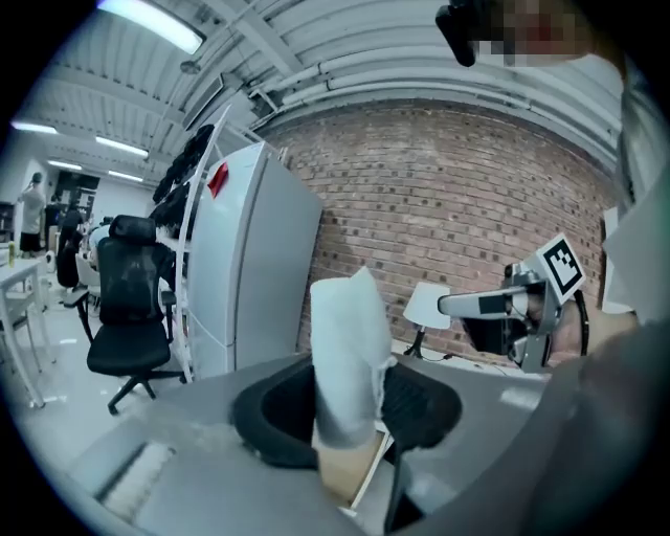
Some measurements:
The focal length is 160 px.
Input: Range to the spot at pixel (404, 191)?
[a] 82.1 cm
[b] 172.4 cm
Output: [a]
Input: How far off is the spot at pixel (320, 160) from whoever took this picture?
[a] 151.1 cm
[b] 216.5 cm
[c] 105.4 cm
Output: [c]
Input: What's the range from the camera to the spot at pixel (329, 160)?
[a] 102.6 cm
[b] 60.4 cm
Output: [a]
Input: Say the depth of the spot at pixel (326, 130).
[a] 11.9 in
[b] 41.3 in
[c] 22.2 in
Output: [b]
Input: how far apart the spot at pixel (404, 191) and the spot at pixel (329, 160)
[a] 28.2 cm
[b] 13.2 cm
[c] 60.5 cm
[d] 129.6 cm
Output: [c]
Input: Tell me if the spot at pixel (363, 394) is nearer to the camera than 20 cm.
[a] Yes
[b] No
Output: [a]
